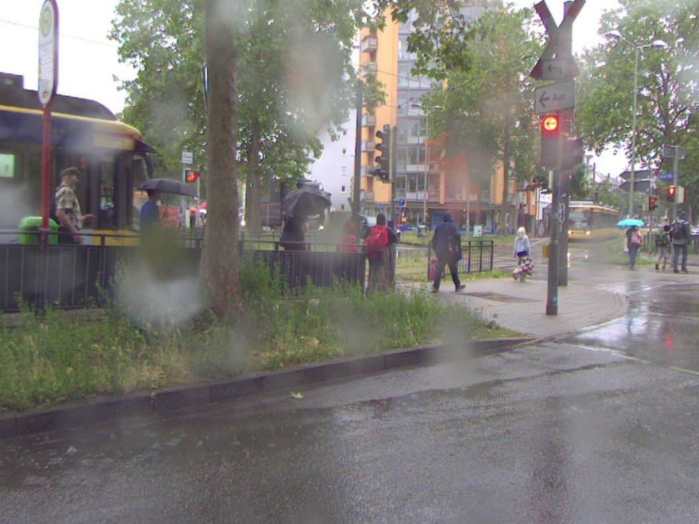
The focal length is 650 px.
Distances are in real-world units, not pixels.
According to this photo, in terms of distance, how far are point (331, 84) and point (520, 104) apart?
72.9 ft

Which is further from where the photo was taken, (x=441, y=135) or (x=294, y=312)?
(x=441, y=135)

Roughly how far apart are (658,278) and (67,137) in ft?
62.6

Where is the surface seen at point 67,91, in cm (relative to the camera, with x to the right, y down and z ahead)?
(-451, -261, 999)

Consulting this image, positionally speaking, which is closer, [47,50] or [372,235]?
[47,50]

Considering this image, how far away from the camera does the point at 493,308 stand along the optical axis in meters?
10.7

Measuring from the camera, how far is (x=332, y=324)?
23.5 feet

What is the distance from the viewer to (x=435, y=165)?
6723cm

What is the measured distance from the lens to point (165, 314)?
641cm

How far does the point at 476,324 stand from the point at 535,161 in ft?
11.6

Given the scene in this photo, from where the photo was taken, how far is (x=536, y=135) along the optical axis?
10923 mm

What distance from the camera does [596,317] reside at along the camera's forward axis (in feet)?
34.6

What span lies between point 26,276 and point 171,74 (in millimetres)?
20062

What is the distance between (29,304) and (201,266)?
1.74 meters

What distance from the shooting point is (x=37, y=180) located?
7.08m

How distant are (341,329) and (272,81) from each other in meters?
25.9

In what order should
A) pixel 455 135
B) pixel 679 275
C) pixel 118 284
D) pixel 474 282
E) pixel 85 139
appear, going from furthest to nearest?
1. pixel 455 135
2. pixel 679 275
3. pixel 474 282
4. pixel 85 139
5. pixel 118 284

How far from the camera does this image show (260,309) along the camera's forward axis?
7.26m

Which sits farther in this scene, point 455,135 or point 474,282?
point 455,135

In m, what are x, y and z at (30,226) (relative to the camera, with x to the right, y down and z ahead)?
(-3.65, -0.38, 7.21)

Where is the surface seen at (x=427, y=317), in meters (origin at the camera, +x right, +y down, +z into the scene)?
(1.00, 0.67, 8.58)

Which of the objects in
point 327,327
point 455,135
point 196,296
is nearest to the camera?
point 196,296

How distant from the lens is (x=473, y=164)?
67.0m
